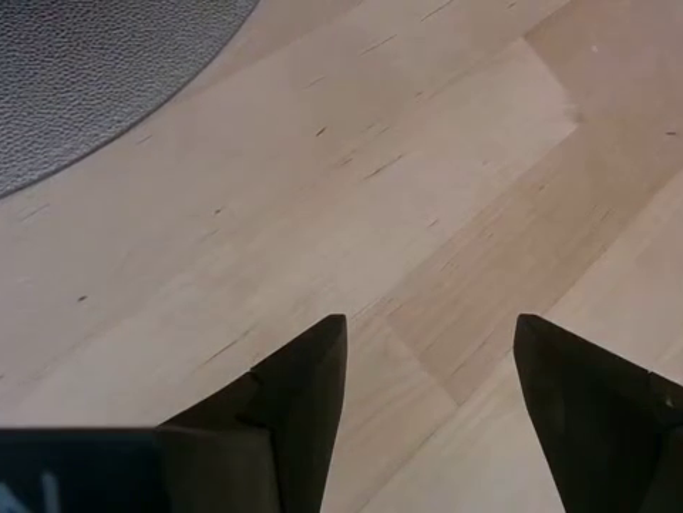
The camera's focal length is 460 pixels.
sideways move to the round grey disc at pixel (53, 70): left 5in
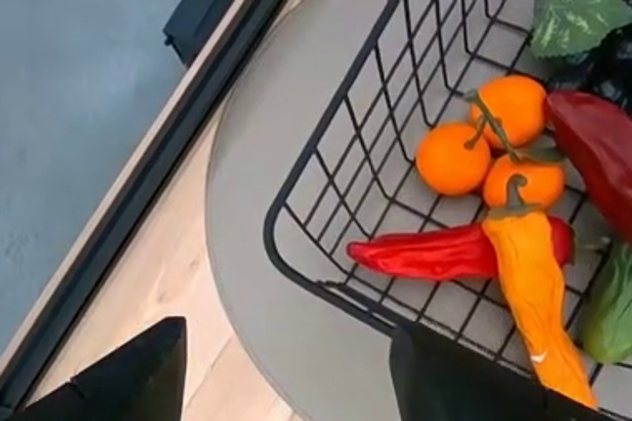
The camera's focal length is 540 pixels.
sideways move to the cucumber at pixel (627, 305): right 8in
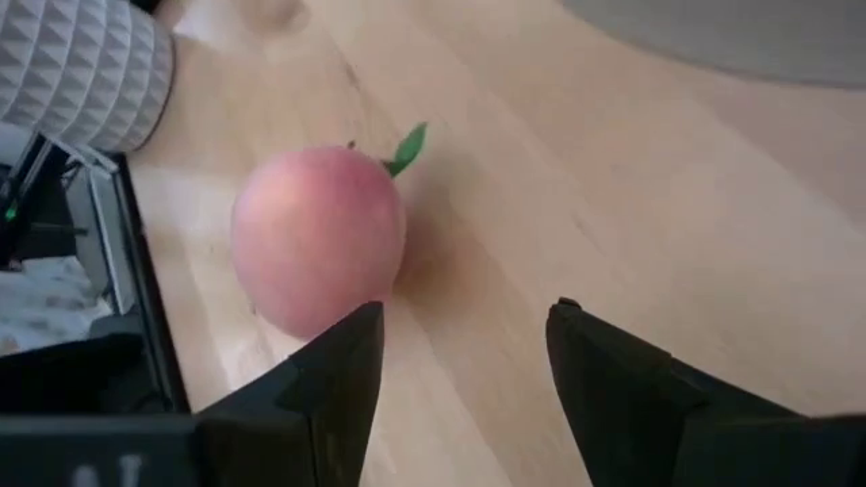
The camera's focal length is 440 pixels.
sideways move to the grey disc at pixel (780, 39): right 4in
